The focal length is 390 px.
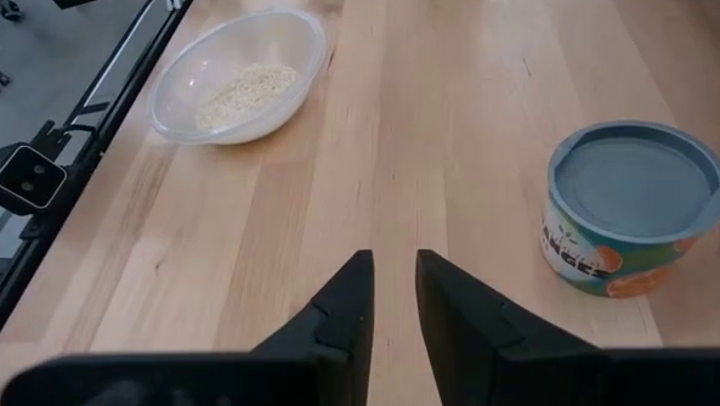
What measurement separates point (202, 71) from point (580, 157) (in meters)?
0.32

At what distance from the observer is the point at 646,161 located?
0.572ft

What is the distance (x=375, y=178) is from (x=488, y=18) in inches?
7.31

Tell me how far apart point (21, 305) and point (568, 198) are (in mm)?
381

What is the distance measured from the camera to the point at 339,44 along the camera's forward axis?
380 mm

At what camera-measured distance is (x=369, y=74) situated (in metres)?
0.34

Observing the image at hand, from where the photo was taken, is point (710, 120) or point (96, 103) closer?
point (710, 120)

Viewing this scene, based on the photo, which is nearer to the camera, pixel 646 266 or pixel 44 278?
pixel 646 266

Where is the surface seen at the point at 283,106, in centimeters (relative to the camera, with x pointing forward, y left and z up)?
(29.6, 5.7, 7.2)

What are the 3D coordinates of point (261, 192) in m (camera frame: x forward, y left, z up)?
(0.297, 0.074, 0.008)

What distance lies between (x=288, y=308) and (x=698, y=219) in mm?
203

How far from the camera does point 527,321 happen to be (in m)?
0.07

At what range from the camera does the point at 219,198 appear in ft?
1.00

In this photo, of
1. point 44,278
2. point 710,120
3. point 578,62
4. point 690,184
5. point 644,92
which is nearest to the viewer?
point 690,184

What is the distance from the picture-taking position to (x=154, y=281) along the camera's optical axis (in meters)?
0.28

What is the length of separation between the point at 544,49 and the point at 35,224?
44.4 centimetres

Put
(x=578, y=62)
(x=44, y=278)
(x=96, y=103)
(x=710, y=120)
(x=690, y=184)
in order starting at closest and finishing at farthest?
(x=690, y=184) → (x=710, y=120) → (x=578, y=62) → (x=44, y=278) → (x=96, y=103)

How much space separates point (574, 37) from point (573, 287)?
0.20 m

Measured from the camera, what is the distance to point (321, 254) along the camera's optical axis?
253 mm

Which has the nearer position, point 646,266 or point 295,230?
point 646,266

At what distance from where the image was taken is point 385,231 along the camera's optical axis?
249 mm

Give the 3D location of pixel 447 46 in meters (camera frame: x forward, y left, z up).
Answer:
(0.334, -0.074, 0.133)

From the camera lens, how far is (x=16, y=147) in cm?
32.6
